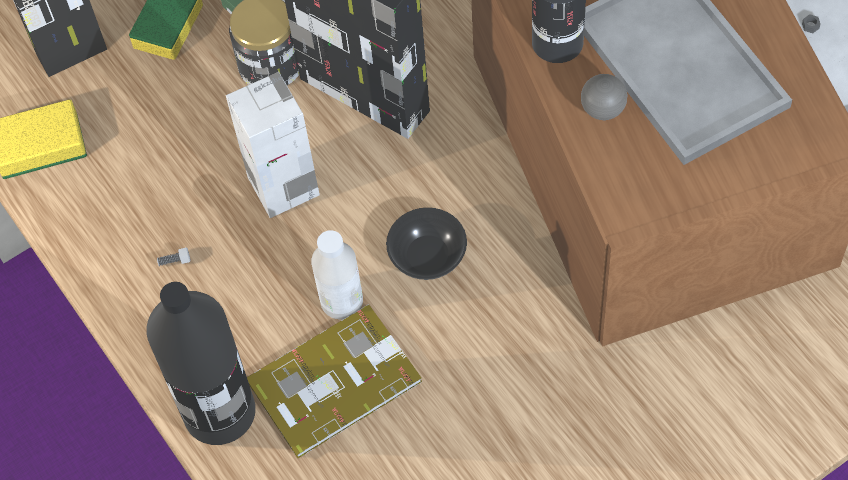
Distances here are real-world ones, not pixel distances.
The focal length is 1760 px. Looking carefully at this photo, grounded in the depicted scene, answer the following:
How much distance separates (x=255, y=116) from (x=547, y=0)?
385 millimetres

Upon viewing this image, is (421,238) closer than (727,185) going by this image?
No

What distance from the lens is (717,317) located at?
2.142 meters

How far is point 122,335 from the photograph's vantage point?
2.170 metres

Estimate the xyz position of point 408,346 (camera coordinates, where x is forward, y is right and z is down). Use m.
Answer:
(2.144, -0.019, 0.130)

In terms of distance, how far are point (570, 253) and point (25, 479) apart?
3.752ft

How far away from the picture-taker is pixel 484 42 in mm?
2233

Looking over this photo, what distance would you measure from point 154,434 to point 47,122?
0.742 m

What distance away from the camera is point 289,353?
2.135 meters

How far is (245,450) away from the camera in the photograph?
2089 millimetres

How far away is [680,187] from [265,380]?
553 mm

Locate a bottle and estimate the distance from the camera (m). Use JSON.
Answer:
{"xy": [201, 364], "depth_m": 1.900}

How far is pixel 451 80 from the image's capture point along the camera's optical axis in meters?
2.326

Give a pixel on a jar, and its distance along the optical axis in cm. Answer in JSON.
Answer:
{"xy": [263, 40], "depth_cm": 224.3}

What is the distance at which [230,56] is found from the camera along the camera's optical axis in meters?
2.362

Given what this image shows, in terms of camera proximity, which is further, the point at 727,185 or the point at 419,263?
the point at 419,263

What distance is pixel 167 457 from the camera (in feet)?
9.311

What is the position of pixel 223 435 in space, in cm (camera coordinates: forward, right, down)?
(207.2, -23.6, 23.0)
